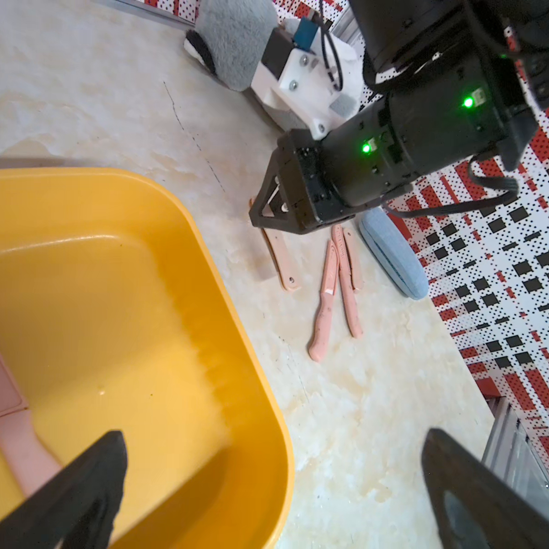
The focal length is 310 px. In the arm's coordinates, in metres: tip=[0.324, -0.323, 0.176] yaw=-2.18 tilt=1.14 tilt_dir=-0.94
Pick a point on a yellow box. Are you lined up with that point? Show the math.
Yellow box: pixel (29, 180)
Spot straight below the gripper: (132, 464)
Gap right in the image ≈ -0.105 m
Gap up in the image ≈ 0.131 m
Image right, in the arm's axes = (cos(yaw), sin(yaw)) = (cos(-2.18), sin(-2.18)) = (-0.572, -0.820)
Image up, in the arm's axes = (-sin(yaw), cos(yaw)) = (0.820, -0.572)
Move = gap right × image right + gap up × image up = -0.105 × (-0.572, -0.820) + 0.131 × (0.820, -0.572) = (0.167, 0.011) m
New position = tip + move = (0.324, -0.323) + (0.167, 0.011) = (0.491, -0.312) m
Length of the move = √(0.167² + 0.011²) = 0.167 m
Lined up (within 0.02 m)? 0.167 ≥ 0.02, so no
